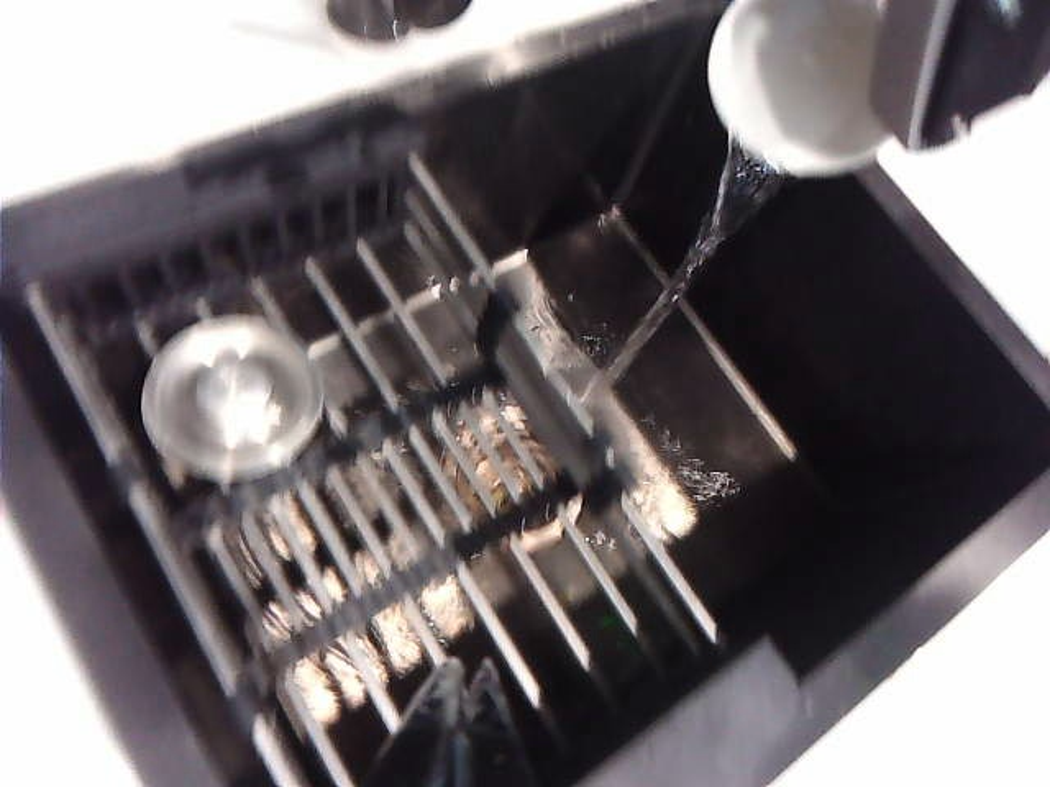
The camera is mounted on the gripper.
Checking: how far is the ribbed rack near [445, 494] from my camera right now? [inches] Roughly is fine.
16
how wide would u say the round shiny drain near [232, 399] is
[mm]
89
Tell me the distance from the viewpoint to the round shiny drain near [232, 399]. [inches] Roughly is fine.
15
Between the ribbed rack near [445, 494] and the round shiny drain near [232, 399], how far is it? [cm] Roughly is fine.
12
